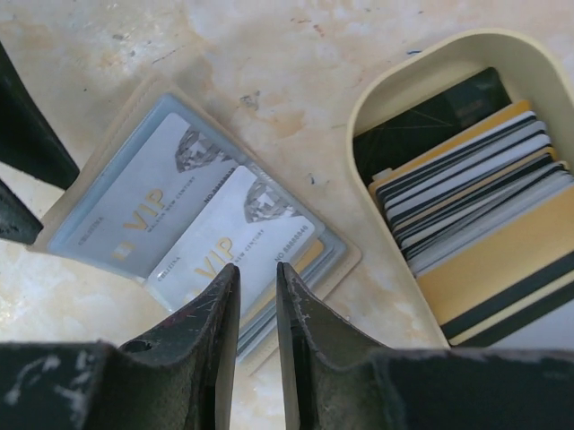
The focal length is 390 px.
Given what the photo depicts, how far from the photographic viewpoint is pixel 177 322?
8.6 centimetres

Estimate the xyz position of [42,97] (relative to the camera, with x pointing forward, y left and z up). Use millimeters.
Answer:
(226, 148, 71)

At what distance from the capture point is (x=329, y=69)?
22.0 centimetres

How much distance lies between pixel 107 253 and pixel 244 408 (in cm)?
12.5

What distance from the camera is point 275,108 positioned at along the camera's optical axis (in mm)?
222

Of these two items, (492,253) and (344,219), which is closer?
(492,253)

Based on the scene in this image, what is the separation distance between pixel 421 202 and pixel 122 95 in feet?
0.59

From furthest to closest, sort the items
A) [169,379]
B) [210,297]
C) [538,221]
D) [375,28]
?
[375,28] > [538,221] > [210,297] > [169,379]

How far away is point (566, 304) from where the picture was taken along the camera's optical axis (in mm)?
198

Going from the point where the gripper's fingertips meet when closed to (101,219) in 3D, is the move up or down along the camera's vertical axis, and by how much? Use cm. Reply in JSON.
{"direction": "up", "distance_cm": 2.0}

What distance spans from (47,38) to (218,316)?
8.89 inches

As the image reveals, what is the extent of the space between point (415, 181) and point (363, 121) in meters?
0.04

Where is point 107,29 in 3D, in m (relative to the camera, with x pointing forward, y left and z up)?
(0.223, 0.106, 0.110)

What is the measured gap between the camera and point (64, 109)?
0.23 meters

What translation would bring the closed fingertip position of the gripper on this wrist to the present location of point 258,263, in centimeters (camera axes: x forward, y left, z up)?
(5.5, 0.4, -0.4)

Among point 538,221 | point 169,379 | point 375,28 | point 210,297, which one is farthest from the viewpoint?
point 375,28

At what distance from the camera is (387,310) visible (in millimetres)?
227

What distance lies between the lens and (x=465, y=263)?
0.19 meters

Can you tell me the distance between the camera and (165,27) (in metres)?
0.22

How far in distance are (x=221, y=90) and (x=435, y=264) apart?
14.9 cm

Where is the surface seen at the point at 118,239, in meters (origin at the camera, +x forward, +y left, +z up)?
(0.193, 0.086, -0.013)

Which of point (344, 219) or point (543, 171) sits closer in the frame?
point (543, 171)

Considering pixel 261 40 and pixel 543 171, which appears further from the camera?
pixel 261 40

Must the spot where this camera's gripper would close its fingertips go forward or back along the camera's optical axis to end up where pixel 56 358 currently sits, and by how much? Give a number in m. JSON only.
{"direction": "back", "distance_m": 0.117}

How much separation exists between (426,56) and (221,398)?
0.17 m

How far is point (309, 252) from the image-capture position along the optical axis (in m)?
0.21

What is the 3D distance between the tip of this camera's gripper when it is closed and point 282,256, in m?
0.06
